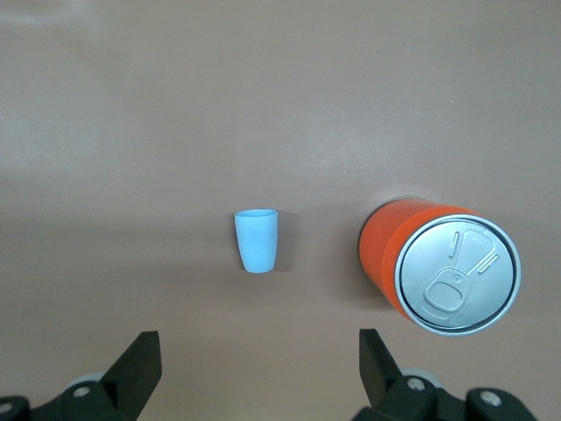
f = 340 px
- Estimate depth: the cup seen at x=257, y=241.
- 59.8 centimetres
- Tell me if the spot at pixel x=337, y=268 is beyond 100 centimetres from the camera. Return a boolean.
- false
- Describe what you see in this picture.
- A small light blue cup and an orange can with a silver pull-tab top are on a plain greyish-beige surface, with two black gripper fingers at the bottom edge.
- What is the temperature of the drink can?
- I can't tell its temperature from the photo.
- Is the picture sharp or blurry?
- The picture is fairly sharp, with the objects' edges clearly visible.
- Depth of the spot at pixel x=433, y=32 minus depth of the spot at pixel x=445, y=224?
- 16.3 centimetres
